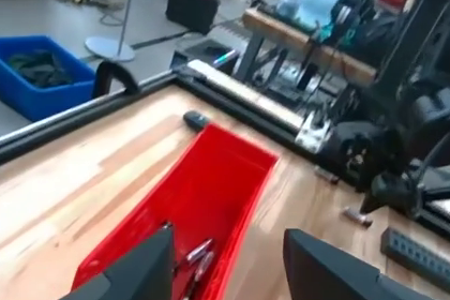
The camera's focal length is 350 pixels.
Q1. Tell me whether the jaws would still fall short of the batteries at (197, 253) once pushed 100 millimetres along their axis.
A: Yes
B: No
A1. A

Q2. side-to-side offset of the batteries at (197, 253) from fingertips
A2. 17 millimetres to the left

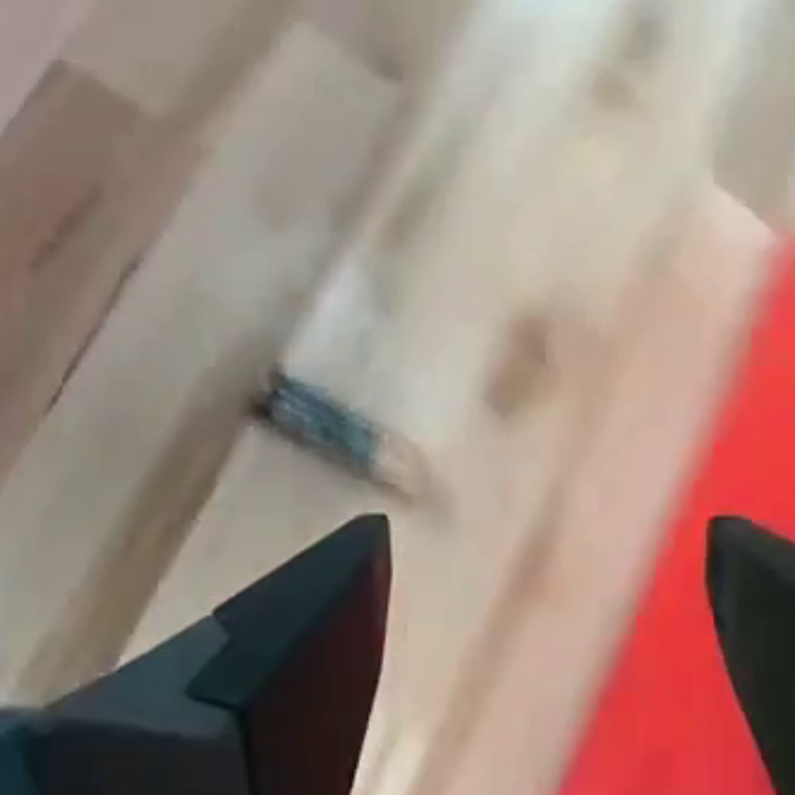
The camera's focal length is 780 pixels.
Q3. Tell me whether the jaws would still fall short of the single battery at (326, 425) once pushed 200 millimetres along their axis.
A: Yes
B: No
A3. B

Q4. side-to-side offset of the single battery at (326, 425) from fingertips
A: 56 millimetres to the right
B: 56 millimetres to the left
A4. B

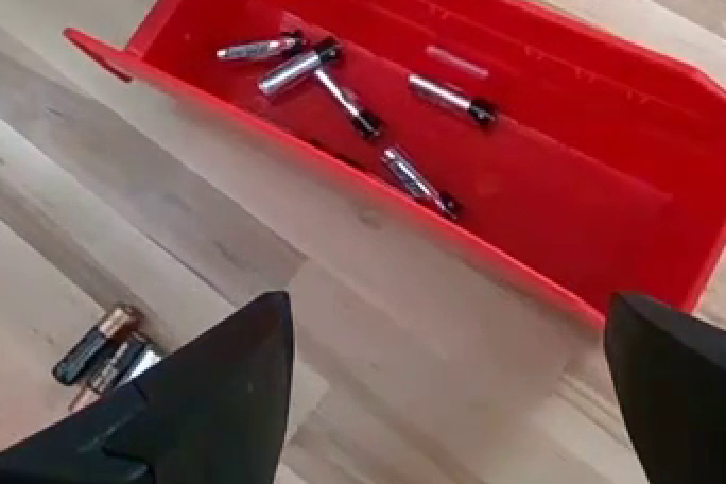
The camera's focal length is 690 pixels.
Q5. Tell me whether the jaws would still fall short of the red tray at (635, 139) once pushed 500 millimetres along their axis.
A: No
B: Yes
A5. A

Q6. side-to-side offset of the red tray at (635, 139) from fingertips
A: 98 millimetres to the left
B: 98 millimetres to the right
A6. B

